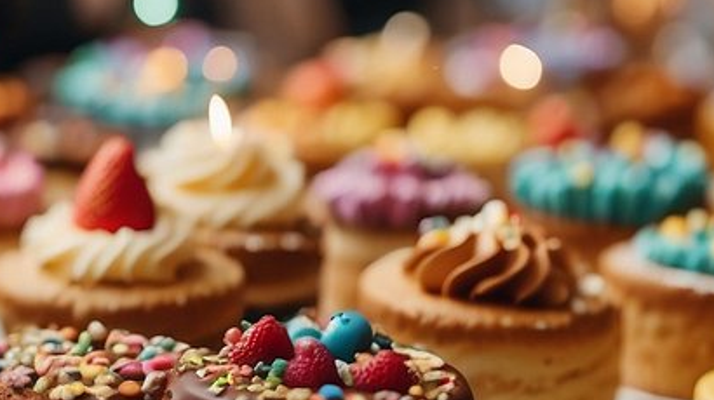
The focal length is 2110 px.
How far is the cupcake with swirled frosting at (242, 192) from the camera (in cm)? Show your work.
Opposite edges: (171, 128), (315, 300)
True size ~ 30.9 cm
Size in pixels = sqrt((315 - 171)**2 + (300 - 128)**2) = 224 px
Distance = focal length * true size / size in pixels = 2110 * 30.9 / 224 = 291.1 cm
